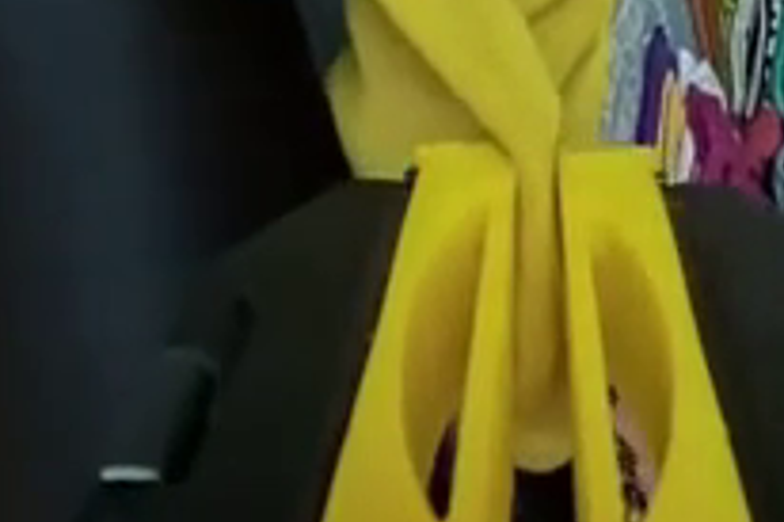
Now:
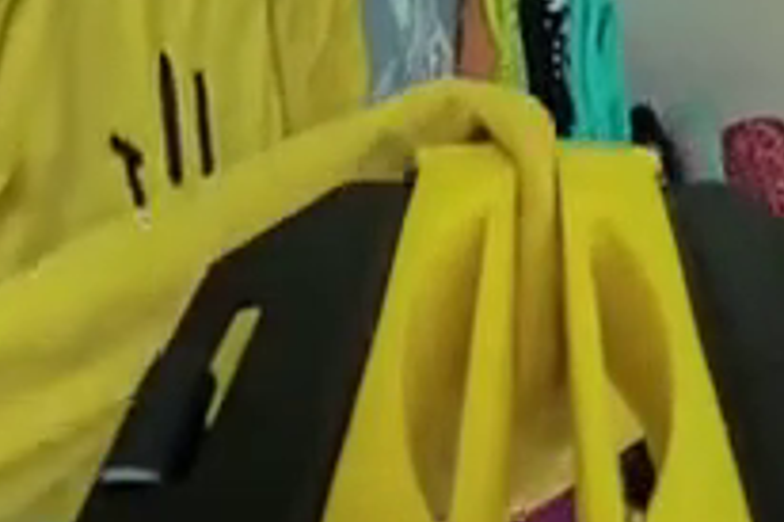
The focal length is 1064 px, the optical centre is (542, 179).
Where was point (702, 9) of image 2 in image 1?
out of view
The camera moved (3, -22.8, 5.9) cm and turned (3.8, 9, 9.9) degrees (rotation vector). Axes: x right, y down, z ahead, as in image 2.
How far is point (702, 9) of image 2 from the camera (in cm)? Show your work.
In image 1: out of view, so can't triangulate
Depth by eye ≈ 201.3 cm
